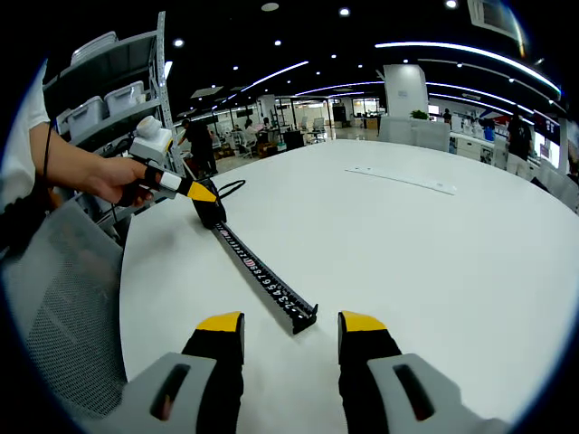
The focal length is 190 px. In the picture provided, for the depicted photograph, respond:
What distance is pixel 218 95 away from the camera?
466.1 cm

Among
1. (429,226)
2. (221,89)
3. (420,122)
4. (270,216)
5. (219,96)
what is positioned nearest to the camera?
(429,226)

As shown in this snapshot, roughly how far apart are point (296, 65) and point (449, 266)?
548.0 cm

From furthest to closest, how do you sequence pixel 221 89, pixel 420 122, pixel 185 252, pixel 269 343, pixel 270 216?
pixel 221 89, pixel 420 122, pixel 270 216, pixel 185 252, pixel 269 343

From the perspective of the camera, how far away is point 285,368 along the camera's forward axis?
0.113 meters

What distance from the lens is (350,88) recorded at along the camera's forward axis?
15.350ft

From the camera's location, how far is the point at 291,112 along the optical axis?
524.6cm

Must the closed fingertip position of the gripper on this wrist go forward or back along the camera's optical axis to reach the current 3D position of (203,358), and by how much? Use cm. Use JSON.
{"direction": "back", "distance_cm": 6.9}

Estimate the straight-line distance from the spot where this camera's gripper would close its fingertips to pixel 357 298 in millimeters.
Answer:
66

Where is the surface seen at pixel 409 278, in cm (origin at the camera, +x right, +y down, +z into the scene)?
(12.0, 5.7, 16.5)

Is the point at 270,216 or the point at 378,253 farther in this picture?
the point at 270,216

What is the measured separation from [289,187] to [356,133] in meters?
5.319

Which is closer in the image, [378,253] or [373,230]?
[378,253]

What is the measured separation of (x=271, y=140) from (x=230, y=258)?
16.695 ft

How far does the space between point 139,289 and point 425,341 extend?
33.9cm

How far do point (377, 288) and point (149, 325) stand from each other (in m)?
0.248

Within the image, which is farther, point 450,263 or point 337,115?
point 337,115

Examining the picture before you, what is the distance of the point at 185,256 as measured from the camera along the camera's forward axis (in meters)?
0.257

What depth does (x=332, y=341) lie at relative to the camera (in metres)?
0.129

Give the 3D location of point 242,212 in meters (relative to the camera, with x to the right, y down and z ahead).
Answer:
(-0.096, -0.020, 0.355)

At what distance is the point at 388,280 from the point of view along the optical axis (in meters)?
0.170

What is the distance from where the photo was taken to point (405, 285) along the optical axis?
15.9cm

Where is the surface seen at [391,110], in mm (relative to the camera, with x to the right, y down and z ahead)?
(2577, -2953, 3885)

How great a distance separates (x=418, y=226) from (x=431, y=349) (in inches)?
7.17

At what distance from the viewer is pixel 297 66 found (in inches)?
148.73

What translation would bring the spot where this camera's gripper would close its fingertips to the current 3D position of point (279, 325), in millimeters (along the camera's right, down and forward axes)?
(-16, 26, 24)

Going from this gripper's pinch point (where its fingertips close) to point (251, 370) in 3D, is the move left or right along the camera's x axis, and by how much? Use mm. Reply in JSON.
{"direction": "left", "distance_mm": 35}
